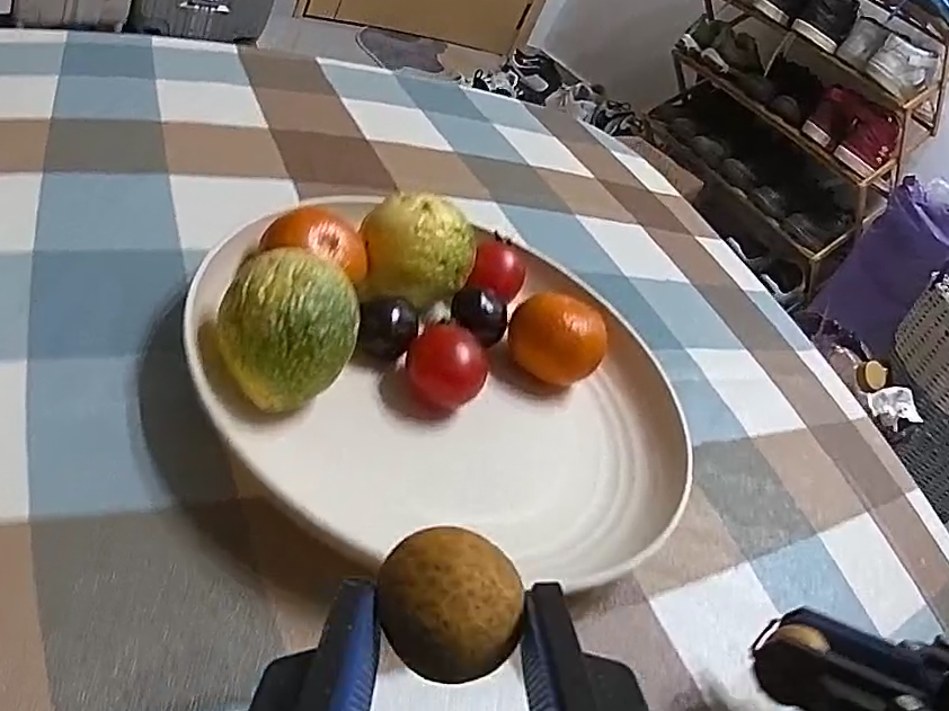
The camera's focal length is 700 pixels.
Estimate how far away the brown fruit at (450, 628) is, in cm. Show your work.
True size: about 2.9 cm
Edges: (450, 526), (450, 684)
Apparent size = 684 - 526 = 158 px
Depth = focal length * true size / apparent size = 700 * 2.9 / 158 = 12.8 cm
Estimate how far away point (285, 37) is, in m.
2.359
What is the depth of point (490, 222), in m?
0.481
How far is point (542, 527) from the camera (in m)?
0.298
